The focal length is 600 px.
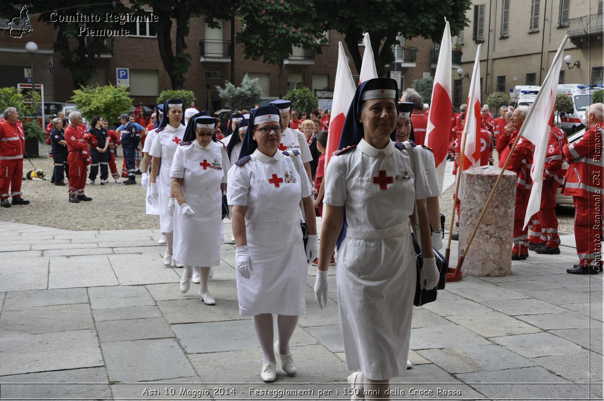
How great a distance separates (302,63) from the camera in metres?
44.1

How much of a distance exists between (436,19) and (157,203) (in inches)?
1129

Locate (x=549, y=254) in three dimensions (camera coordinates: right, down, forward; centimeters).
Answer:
(363, 80, 880)

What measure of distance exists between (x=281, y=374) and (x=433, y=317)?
6.38 ft

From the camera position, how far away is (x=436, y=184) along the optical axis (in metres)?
4.73

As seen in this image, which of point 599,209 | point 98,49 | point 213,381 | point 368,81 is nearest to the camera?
point 368,81

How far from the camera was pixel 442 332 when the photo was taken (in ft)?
17.3

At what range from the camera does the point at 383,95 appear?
3301 millimetres

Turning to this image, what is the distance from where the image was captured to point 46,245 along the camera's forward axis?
30.6ft

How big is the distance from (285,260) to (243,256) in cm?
33

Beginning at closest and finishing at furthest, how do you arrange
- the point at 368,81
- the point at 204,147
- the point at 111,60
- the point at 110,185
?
the point at 368,81, the point at 204,147, the point at 110,185, the point at 111,60

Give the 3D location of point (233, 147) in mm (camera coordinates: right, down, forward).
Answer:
(-884, -683, 7703)

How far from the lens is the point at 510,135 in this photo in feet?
30.4

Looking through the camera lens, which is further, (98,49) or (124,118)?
(98,49)

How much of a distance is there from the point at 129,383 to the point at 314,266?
4.27 meters

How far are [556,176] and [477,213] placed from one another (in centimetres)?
206

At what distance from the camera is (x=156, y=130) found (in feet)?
26.4

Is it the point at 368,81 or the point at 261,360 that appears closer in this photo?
the point at 368,81

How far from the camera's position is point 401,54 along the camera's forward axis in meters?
46.8

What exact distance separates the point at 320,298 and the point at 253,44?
105 ft

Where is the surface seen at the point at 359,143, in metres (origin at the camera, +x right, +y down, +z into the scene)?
(0.33, -0.32, 3.40)

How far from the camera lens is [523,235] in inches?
331

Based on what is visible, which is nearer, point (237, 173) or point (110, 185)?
point (237, 173)
